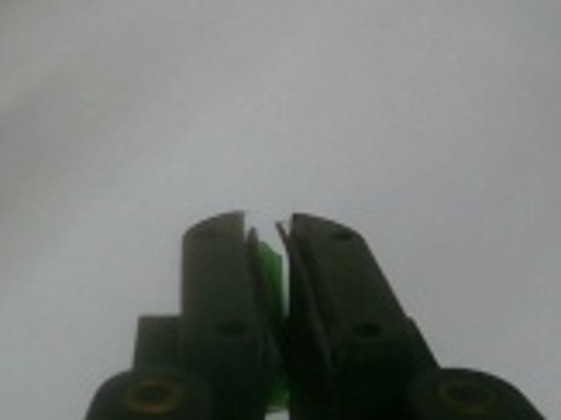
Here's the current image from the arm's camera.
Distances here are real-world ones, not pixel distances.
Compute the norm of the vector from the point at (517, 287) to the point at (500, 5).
around 0.106m
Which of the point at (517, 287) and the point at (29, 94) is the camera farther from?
the point at (517, 287)
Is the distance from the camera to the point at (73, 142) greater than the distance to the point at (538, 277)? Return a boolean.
false
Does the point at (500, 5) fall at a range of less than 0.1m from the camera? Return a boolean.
false
